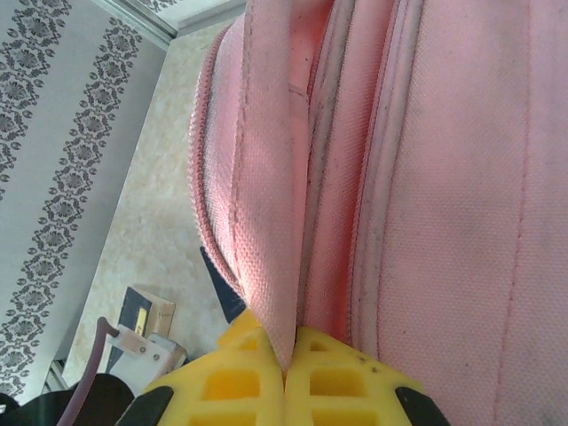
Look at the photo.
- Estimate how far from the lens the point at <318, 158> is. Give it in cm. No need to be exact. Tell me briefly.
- Around 9 centimeters.
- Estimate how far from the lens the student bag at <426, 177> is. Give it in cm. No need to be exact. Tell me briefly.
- Around 10 centimeters.
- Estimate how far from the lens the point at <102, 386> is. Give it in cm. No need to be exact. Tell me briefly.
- Around 25 centimeters.
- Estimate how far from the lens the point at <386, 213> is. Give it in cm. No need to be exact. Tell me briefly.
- Around 9 centimeters.
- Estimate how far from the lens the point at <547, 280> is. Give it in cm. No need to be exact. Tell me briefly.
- Around 9 centimeters.
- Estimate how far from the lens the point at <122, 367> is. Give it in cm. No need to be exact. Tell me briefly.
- Around 34 centimeters.
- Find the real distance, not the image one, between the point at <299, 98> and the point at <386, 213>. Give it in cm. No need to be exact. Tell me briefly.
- Around 4 centimeters, point to point.
